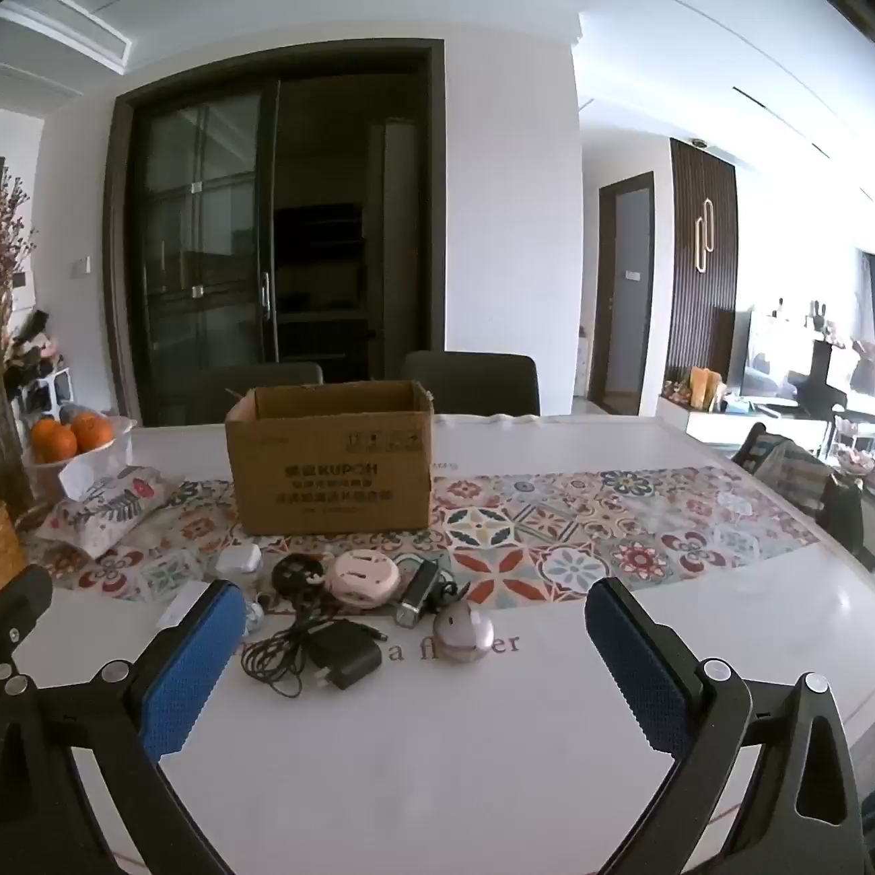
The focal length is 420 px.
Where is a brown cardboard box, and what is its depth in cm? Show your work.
Pixel: (323, 460)
Endpoints: (231, 464), (430, 453)
Apparent size = sqrt((430 - 231)^2 + (464 - 453)^2) = 199 px
Actual size ≈ 22.6 cm
Distance = focal length * actual size / apparent size = 420 * 22.6 / 199 = 47.7 cm
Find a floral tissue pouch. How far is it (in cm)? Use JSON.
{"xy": [117, 503], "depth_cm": 45.1}
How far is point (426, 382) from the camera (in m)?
1.078
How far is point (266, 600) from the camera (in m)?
0.375
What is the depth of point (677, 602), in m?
0.362
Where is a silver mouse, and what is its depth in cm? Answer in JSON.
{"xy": [461, 627], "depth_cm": 32.2}
